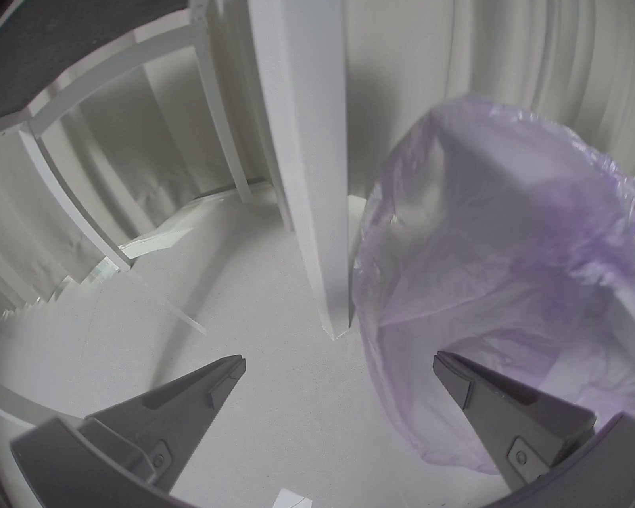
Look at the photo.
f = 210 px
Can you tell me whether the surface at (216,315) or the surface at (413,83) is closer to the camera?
the surface at (413,83)
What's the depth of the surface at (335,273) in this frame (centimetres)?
about 13.7cm
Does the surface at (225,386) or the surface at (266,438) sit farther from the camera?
the surface at (266,438)
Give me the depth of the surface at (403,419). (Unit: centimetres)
about 17.3cm
